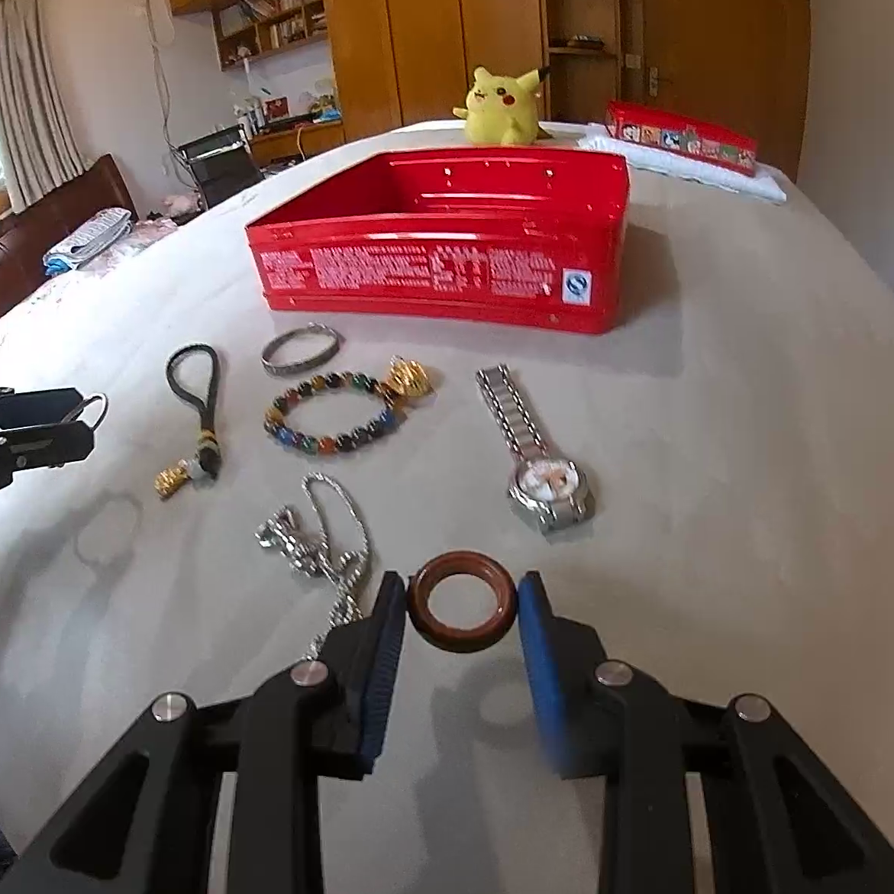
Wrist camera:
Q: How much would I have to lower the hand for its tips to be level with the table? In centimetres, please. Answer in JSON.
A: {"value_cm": 2.4}
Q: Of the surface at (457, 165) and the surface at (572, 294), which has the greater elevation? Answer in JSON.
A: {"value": "surface at (457, 165)"}
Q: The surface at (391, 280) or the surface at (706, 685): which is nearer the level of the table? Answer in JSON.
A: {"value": "surface at (706, 685)"}
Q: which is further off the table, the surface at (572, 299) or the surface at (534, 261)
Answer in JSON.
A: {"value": "surface at (534, 261)"}
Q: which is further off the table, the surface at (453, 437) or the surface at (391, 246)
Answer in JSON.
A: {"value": "surface at (391, 246)"}
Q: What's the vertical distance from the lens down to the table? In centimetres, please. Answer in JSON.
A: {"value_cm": 14.6}
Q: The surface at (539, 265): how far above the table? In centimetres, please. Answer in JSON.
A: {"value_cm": 4.0}
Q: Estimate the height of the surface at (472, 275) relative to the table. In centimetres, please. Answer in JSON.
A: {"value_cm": 3.0}
